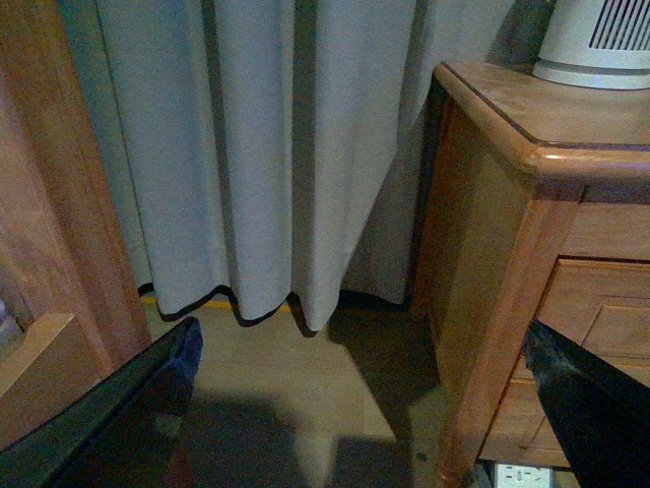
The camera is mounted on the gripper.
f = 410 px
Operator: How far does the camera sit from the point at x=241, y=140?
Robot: The camera is 24.7 in from the point at x=241, y=140.
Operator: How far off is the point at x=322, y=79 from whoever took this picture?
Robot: The point at x=322, y=79 sits about 22.6 in away.
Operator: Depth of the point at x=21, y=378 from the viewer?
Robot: Roughly 10.5 in from the viewpoint.
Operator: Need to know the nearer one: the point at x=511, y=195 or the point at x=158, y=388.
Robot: I'd say the point at x=158, y=388.
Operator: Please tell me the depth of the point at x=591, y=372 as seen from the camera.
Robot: 3.1 in or so.
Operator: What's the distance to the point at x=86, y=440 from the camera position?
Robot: It's roughly 2.5 in from the lens.
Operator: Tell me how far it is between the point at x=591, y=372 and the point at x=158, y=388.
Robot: Around 3.4 in.
